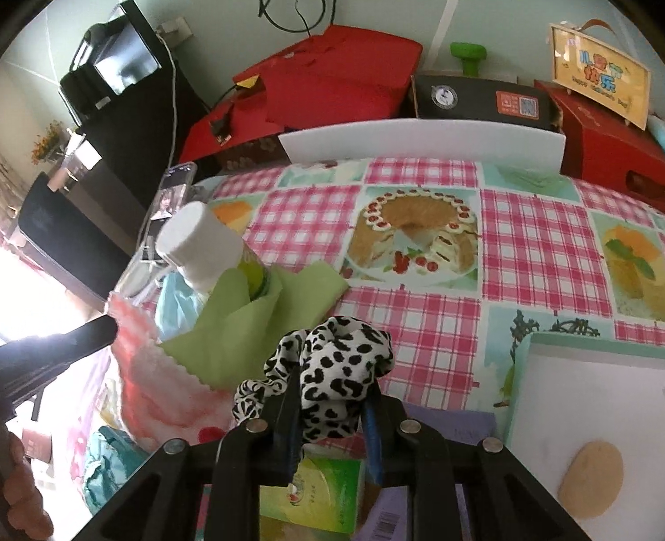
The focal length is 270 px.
What depth would a depth sensor at the camera report for pixel 246,452?
Answer: 0.060 metres
Please determine how far apart the crumpled black-and-white spotted fabric scrunchie at 334,376 and pixel 246,452 are.
Answer: 0.041 metres
So which is further, the light green microfibre cloth at 236,336 or the crumpled black-and-white spotted fabric scrunchie at 334,376?
Answer: the light green microfibre cloth
